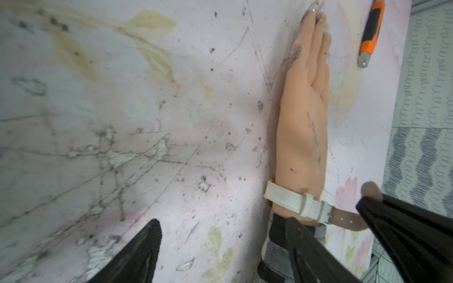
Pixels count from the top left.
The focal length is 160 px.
Query: State the distance between the gripper fingertips and the strap near (299, 203). [inches]
Result: 3.0 in
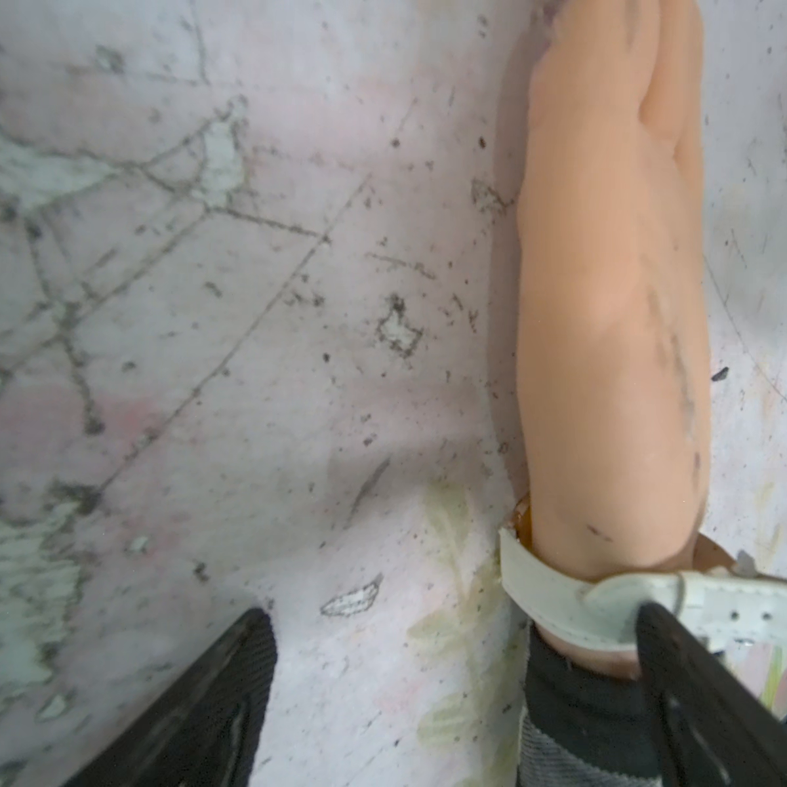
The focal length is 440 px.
Query: State the distance between the gripper fingertips and the strap near (726, 608). [inches]
Result: 2.2 in
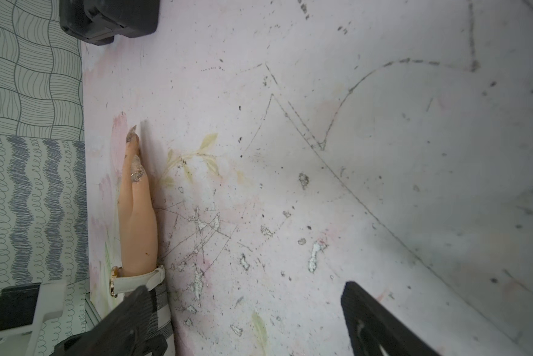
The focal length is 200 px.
Query: State the distance between the gripper fingertips and the strap near (126, 284). [inches]
Result: 7.8 in
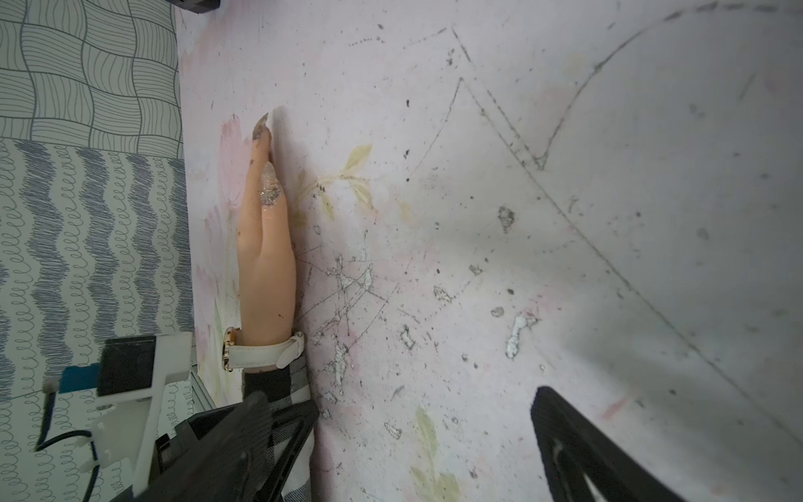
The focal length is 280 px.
Query: State the distance between the gripper fingertips and the watch near (241, 356). [inches]
Result: 7.4 in
